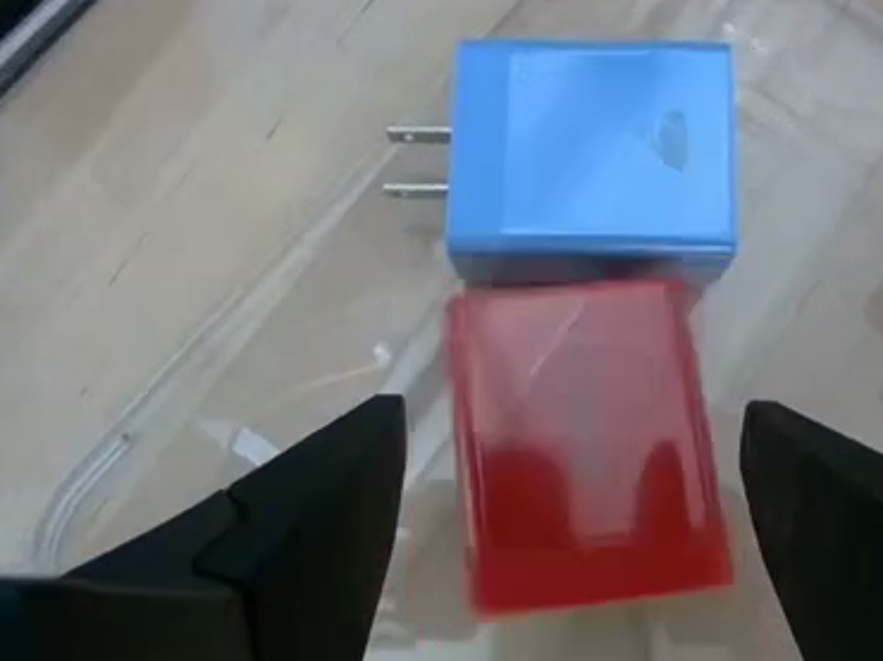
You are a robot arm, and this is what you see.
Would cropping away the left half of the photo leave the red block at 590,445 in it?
Yes.
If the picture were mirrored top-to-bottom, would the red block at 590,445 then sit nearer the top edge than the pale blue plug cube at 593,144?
Yes.
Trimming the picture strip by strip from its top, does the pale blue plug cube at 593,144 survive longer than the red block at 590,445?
No.
